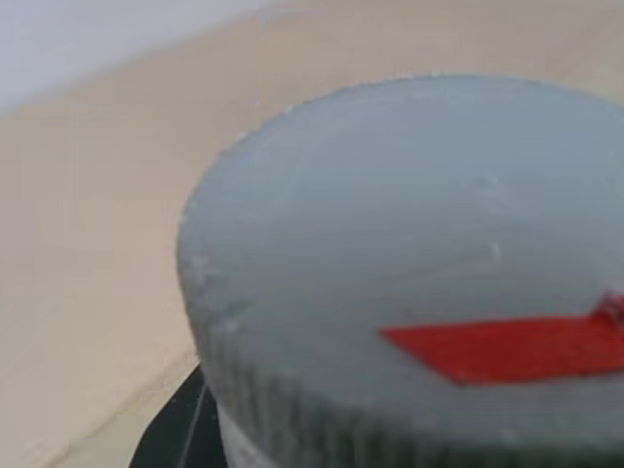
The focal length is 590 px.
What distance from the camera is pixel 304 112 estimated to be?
68 millimetres

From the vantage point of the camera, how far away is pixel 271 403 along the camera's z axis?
0.05 m

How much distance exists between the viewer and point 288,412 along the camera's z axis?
5.2 cm

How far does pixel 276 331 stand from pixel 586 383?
0.091 ft

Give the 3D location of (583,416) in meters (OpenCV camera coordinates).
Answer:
(0.022, 0.015, 0.046)

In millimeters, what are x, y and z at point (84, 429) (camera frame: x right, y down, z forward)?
(-99, 86, 256)

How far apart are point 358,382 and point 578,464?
0.76 inches

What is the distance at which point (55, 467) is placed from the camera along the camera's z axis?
0.24 metres

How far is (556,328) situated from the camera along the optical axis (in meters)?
0.05

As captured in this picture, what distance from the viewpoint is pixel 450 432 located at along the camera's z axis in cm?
4.7

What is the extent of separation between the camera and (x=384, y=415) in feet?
0.16

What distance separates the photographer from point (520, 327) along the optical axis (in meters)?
0.05

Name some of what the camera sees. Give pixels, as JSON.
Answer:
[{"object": "silver-grey lid", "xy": [504, 318]}]
